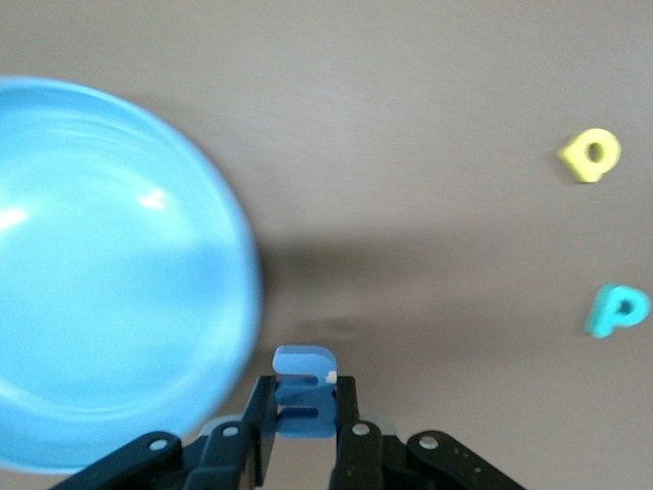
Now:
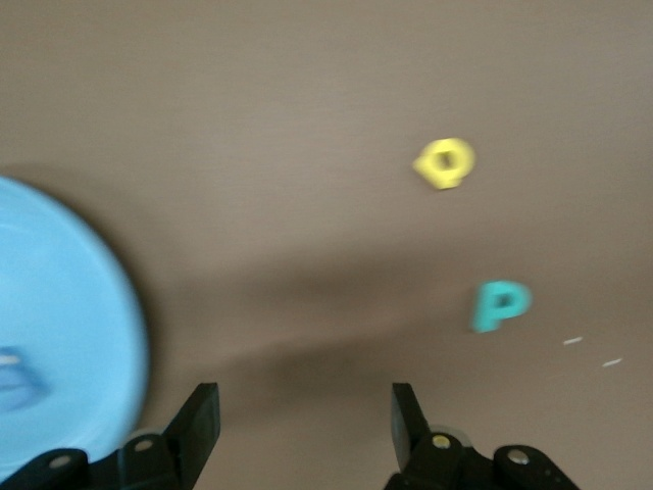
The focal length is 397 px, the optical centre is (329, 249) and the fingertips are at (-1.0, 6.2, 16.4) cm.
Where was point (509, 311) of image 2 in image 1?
[625, 319]
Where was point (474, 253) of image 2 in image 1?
[601, 254]
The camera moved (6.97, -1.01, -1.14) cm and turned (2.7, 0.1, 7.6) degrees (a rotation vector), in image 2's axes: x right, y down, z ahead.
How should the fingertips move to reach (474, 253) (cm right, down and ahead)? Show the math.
Same point in image 1: (601, 254)
Lens distortion: small
Corrected for the turn = (601, 254) rotated by (-2.7, -0.1, -7.6) degrees = (599, 237)
Shift in x = 599 - 474 = 125 px
Pixels from centre = 599 - 329 = 270 px
Depth = (focal length * move right - pixels from centre * move ahead) / shift = (397 * 6.97 - 270 * (-1.14)) / 125 = (2767.09 - (-307.8)) / 125 = 3074.89 / 125 = 24.6 cm
Right of the camera = (x - centre x) * depth / focal length = (474 - 329) * 24.6 / 397 = 9.0 cm
Down from the camera = (y - centre y) * depth / focal length = (253 - 249) * 24.6 / 397 = 0.2 cm
From the fingertips = (right, down, depth) - fingertips = (9.0, 0.2, 24.6) - (-1.0, 6.2, 16.4) = (10.0, -6.0, 8.2) cm
Between the fingers? no
